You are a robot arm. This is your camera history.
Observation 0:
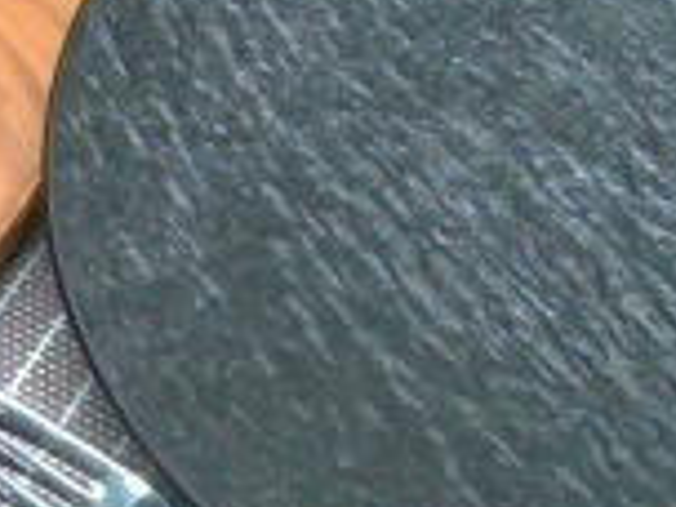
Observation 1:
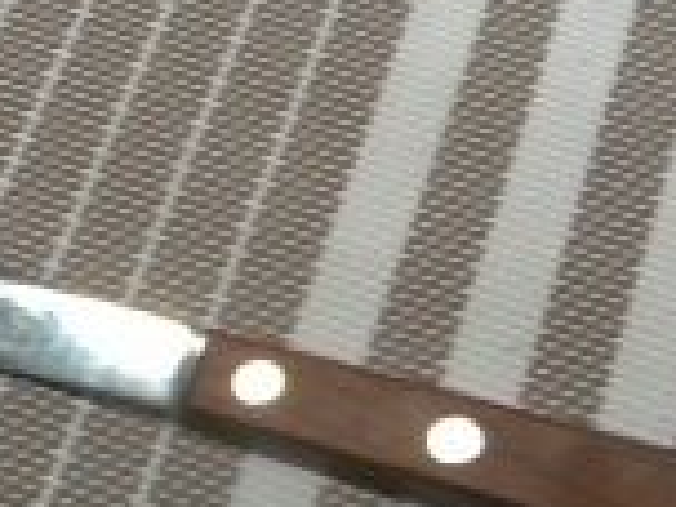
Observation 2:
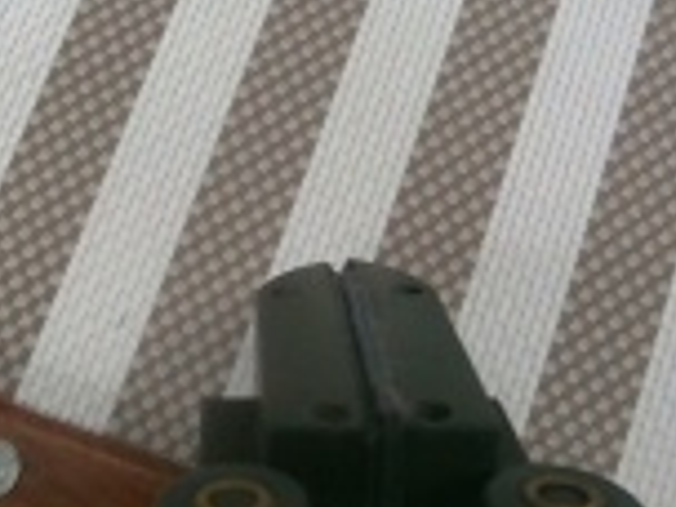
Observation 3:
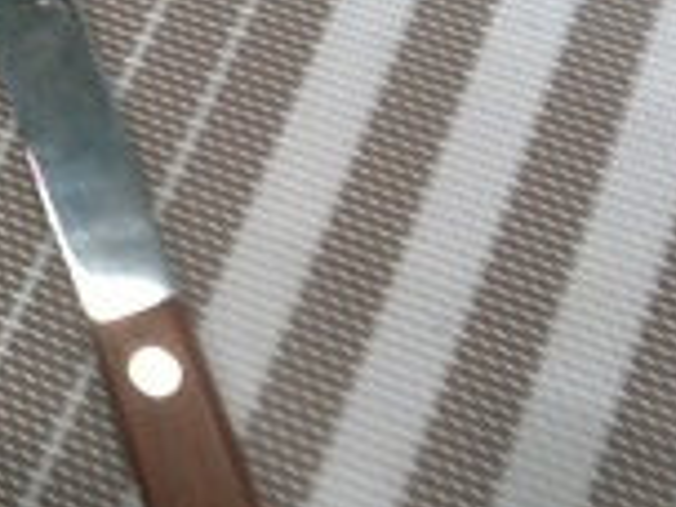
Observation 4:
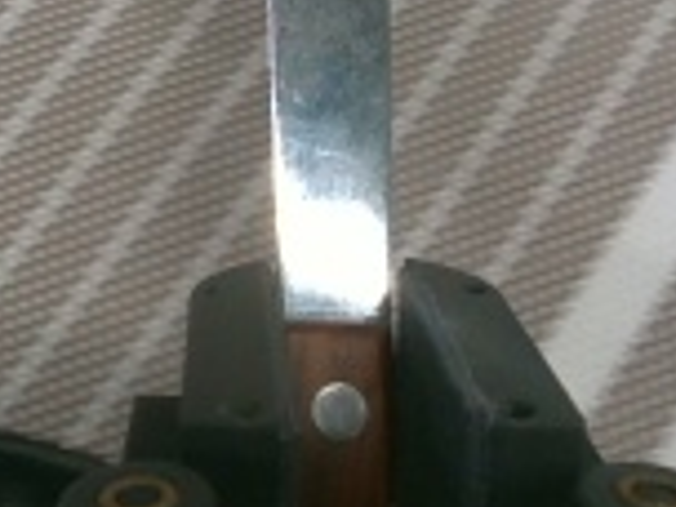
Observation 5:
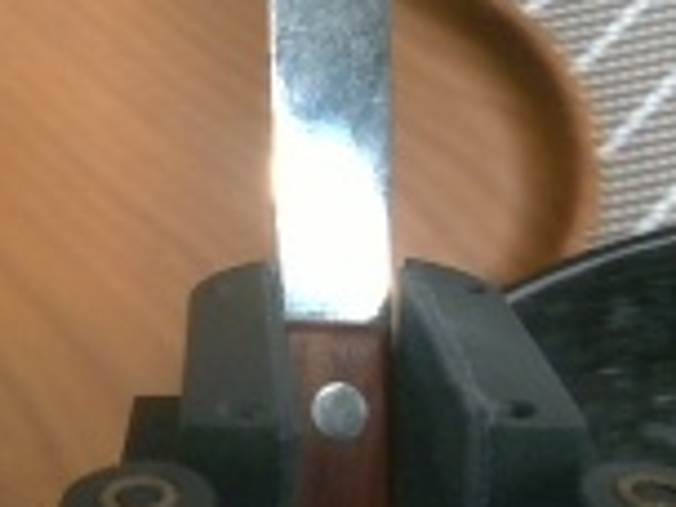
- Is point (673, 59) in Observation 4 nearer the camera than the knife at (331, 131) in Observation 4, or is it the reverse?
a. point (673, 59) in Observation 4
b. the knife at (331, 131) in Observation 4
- b. the knife at (331, 131) in Observation 4
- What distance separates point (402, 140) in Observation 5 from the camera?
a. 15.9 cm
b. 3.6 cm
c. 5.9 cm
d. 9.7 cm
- a. 15.9 cm
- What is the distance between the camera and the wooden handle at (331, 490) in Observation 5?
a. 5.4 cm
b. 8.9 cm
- b. 8.9 cm
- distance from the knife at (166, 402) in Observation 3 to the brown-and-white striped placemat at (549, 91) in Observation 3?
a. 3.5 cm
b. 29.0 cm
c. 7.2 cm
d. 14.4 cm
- c. 7.2 cm
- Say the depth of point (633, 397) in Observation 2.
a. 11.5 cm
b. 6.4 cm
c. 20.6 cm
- a. 11.5 cm
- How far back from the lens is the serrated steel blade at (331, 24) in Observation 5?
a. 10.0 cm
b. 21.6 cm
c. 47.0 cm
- a. 10.0 cm
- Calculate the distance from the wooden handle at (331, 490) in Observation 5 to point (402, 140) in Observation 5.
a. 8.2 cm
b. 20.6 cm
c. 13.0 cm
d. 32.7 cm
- a. 8.2 cm
